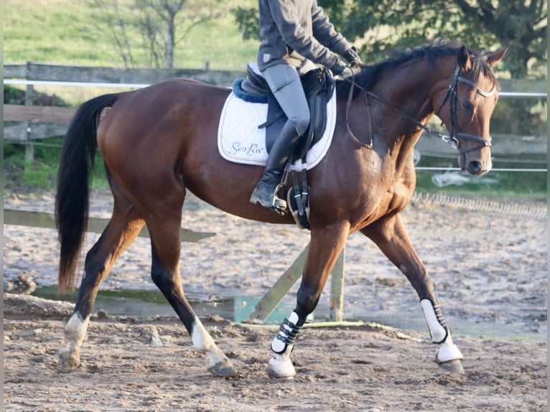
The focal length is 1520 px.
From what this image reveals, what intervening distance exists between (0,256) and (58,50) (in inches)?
1430

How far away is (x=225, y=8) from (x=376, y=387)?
30.0 meters

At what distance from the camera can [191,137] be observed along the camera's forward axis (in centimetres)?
1031

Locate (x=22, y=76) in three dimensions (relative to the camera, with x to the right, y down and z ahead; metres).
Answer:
(-4.13, -2.12, 24.95)

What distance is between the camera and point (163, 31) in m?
40.2

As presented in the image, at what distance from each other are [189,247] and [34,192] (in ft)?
17.2

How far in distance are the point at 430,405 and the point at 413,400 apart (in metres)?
0.24

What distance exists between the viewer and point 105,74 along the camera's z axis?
985 inches

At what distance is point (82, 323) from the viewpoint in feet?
34.2

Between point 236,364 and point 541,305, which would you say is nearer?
point 236,364

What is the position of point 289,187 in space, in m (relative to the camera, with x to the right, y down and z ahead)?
(0.10, -0.12, 9.90)

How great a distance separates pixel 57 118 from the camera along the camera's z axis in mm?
15469

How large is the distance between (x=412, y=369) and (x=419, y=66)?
204 cm

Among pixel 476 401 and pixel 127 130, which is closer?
pixel 476 401

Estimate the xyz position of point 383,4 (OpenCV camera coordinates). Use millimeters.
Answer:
(1999, -3725, 28187)

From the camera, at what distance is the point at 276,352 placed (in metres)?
9.72

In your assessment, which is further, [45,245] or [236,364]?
[45,245]

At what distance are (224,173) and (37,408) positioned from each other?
2.53m

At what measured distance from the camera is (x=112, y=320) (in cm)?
1268

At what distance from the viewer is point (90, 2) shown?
153 feet

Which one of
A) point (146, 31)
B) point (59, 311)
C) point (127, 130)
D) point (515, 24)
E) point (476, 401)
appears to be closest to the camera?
point (476, 401)

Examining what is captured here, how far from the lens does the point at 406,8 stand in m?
28.4

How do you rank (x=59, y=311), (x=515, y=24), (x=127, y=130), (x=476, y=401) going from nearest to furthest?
1. (x=476, y=401)
2. (x=127, y=130)
3. (x=59, y=311)
4. (x=515, y=24)
